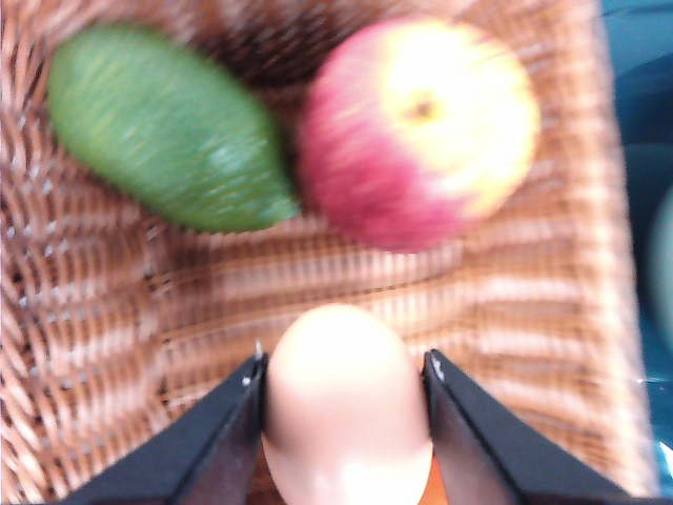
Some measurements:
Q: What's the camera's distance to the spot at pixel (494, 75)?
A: The camera is 135 millimetres from the spot at pixel (494, 75).
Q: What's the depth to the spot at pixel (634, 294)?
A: 221 millimetres, roughly.
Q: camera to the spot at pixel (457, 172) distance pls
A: Its depth is about 130 millimetres.
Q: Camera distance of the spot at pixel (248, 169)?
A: Close to 149 millimetres.
